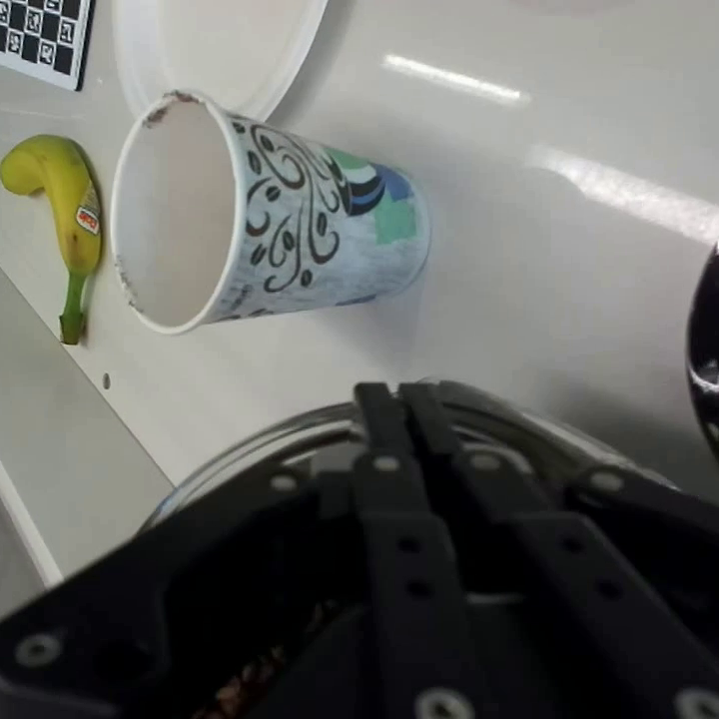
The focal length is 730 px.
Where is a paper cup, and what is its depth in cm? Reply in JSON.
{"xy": [312, 214], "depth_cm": 25.3}
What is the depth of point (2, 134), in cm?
69.3
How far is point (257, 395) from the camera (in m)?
0.414
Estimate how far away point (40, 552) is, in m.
0.400
